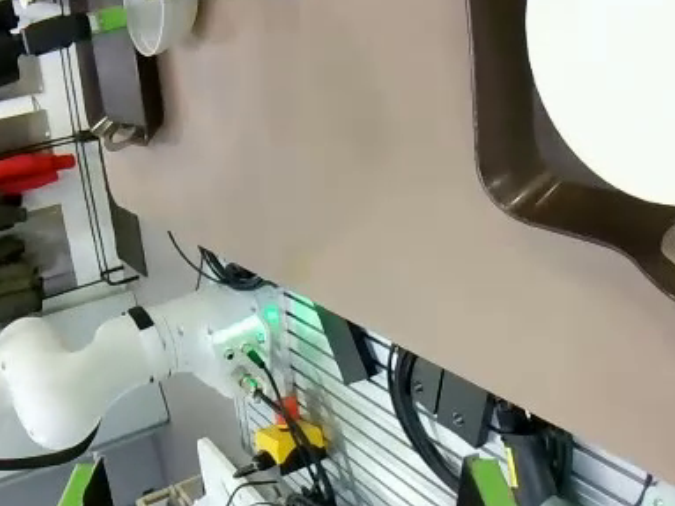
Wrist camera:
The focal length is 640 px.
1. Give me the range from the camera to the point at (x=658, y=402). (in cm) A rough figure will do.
Approx. 29 cm
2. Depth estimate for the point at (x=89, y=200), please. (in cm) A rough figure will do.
Approx. 458 cm
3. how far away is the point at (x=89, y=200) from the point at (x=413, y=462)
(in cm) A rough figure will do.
Approx. 436 cm
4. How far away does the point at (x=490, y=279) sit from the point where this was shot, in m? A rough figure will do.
Approx. 0.37 m
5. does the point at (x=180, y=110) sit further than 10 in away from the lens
Yes
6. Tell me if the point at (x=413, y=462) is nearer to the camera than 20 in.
No
